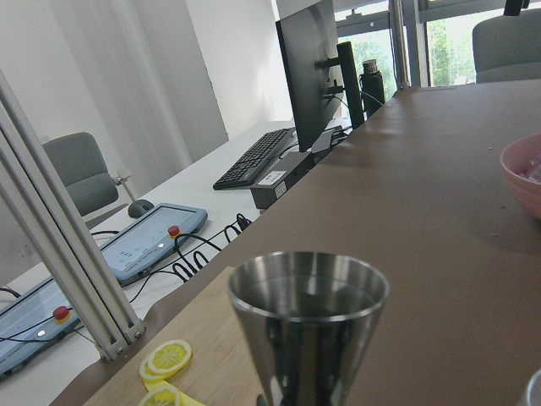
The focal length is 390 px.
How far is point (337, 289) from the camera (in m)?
0.228
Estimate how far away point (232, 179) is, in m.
1.258
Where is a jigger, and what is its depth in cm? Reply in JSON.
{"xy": [324, 337], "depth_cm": 18.1}
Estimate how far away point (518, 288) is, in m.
0.498
